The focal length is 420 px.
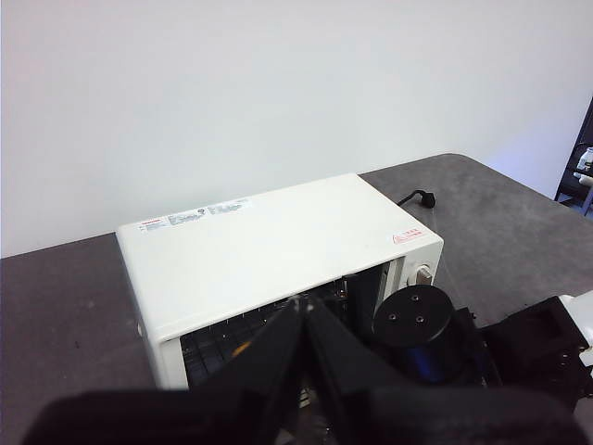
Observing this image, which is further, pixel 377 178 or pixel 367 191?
pixel 377 178

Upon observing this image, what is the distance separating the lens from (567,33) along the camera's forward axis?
1090mm

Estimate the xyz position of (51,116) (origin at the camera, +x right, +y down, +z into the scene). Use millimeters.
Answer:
(-405, -172, 680)

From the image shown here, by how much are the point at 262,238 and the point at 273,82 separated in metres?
0.41

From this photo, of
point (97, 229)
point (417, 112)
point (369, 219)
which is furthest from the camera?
point (417, 112)

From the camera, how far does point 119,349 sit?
0.61 meters

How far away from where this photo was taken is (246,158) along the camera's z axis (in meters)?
0.87

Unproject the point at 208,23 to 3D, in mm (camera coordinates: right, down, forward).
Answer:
(-159, -332, 703)

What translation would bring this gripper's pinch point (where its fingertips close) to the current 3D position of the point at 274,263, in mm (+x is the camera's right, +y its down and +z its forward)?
(-33, 16, 350)

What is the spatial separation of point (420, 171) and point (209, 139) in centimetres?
52.9

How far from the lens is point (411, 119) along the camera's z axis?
1000 millimetres

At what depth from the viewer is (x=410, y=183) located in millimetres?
998

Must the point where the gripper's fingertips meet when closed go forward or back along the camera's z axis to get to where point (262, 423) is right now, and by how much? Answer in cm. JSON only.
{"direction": "back", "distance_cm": 5.3}

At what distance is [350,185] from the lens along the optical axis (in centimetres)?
62.5

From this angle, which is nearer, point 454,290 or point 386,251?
point 386,251

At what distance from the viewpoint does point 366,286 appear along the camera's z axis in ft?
1.88

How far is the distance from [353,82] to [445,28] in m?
0.24

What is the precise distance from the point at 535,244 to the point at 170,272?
2.300 feet

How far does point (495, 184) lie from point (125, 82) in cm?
82.9

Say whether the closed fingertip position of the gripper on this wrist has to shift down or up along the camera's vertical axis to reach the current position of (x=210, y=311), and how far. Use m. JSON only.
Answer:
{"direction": "down", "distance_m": 0.057}

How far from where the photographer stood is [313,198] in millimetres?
591

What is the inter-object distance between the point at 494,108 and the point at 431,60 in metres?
0.28

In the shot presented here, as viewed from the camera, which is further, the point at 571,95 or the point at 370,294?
the point at 571,95

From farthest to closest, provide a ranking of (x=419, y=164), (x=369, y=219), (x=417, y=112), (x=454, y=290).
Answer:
1. (x=419, y=164)
2. (x=417, y=112)
3. (x=454, y=290)
4. (x=369, y=219)

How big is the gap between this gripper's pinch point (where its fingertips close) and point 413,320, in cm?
20.6

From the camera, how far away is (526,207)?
935mm

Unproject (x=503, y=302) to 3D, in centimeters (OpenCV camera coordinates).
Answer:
(33.1, 13.2, 69.9)
